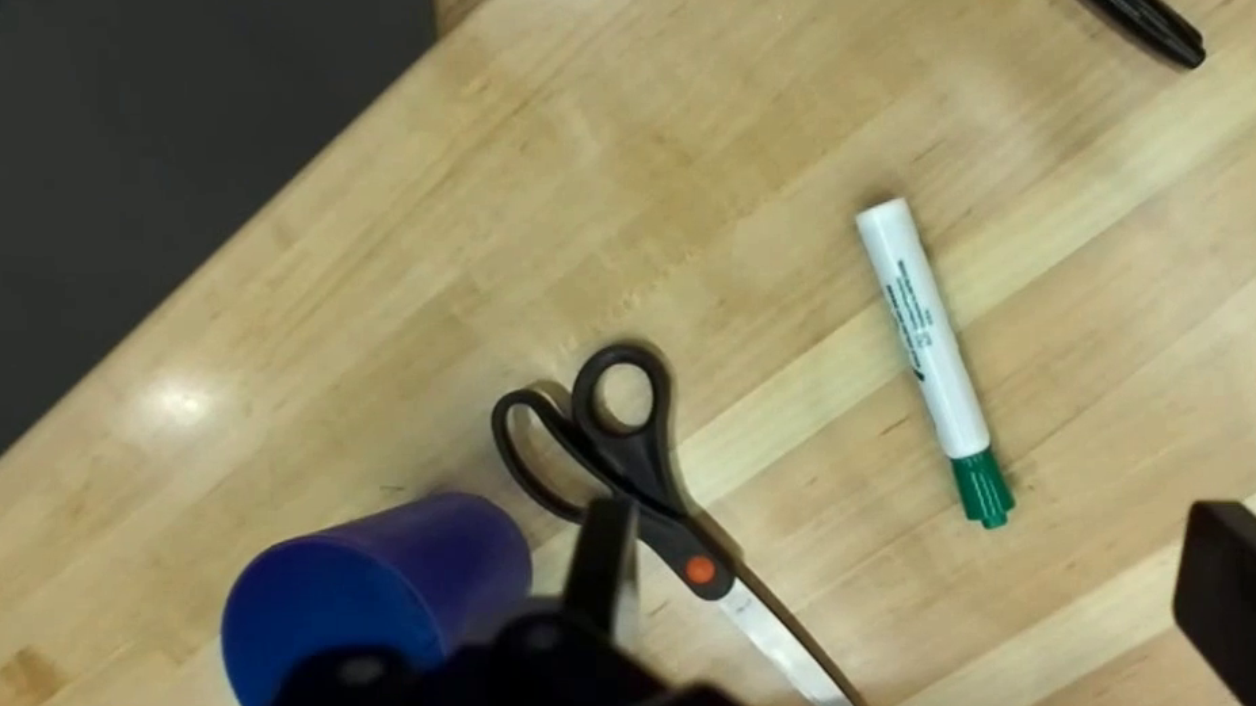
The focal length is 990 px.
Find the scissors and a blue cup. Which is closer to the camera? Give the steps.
Scissors: at (621, 453), depth ≈ 38.1 cm
Blue cup: at (392, 579), depth ≈ 31.4 cm
Comparison: 31.4 < 38.1
Closer: blue cup
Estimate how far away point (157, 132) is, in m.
1.509
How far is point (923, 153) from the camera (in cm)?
34.8
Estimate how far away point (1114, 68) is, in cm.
33.0
